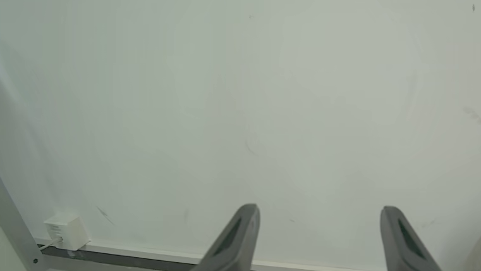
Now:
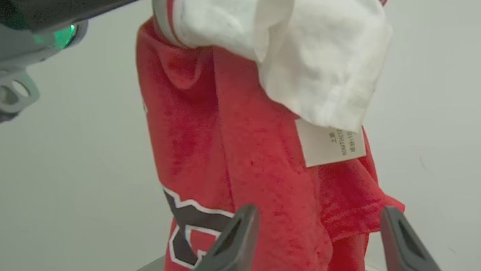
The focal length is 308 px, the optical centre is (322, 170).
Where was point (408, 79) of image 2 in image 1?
[220, 76]
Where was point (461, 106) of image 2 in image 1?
[269, 96]
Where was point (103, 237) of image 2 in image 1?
out of view
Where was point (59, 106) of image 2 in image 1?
out of view
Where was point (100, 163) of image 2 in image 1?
out of view
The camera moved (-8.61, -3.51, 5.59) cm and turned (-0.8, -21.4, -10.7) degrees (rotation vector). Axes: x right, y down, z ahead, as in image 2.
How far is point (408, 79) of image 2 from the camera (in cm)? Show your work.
Same point in image 1: (220, 76)
Lens distortion: small
Corrected for the turn = (220, 76) rotated by (0.8, 21.4, 10.7) degrees = (356, 69)
Parallax in x = 356 - 408 = -52 px
Pixels from centre = 356 - 322 = 34 px
Depth = (focal length · move right - pixels from centre · move ahead) / parallax = (308 · (-8.61) - 34 · 5.59) / (-52) = (-2651.88 - 190.06) / (-52) = -2841.94 / (-52) = 54.7 cm
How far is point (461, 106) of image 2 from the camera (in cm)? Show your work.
Same point in image 1: (269, 96)
Lens distortion: small
Corrected for the turn = (269, 96) rotated by (0.8, 21.4, 10.7) degrees = (400, 93)
Parallax in x = 400 - 461 = -61 px
Pixels from centre = 400 - 322 = 78 px
Depth = (focal length · move right - pixels from centre · move ahead) / parallax = (308 · (-8.61) - 78 · 5.59) / (-61) = (-2651.88 - 436.02) / (-61) = -3087.9 / (-61) = 50.6 cm
